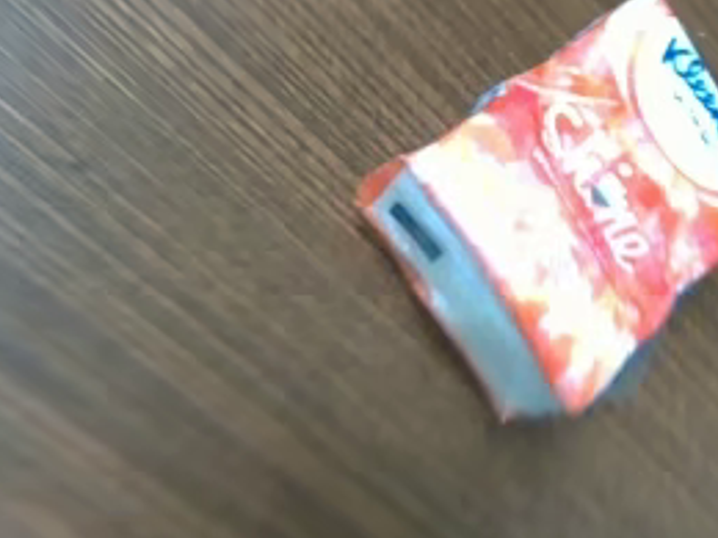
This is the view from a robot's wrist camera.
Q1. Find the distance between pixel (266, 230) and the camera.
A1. 16.8 centimeters

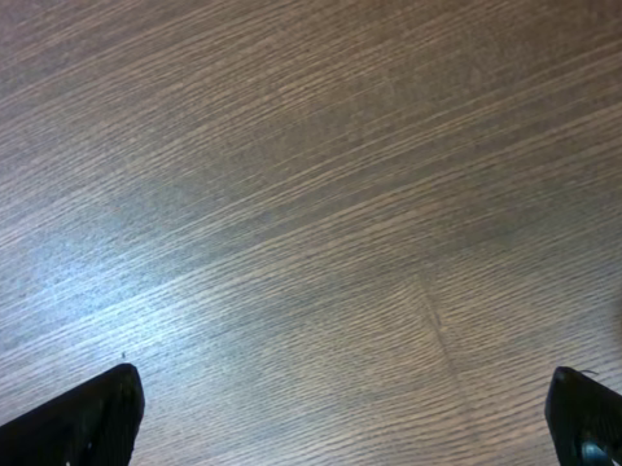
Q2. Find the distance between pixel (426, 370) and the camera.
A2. 21.2 centimeters

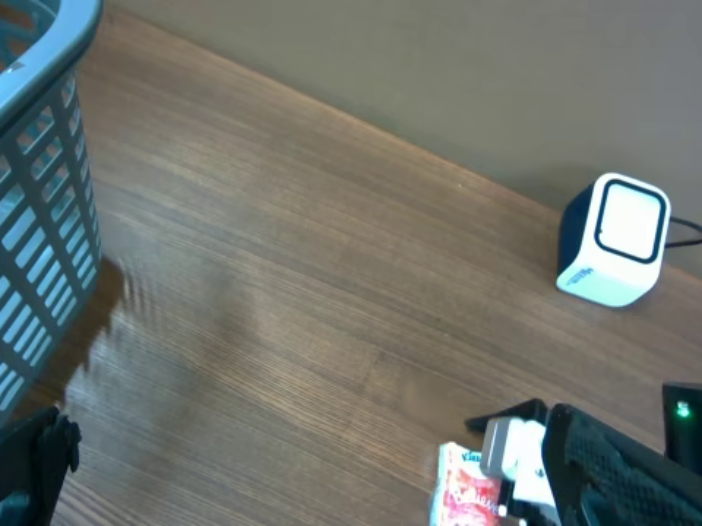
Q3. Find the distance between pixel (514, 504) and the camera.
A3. 33.6 centimeters

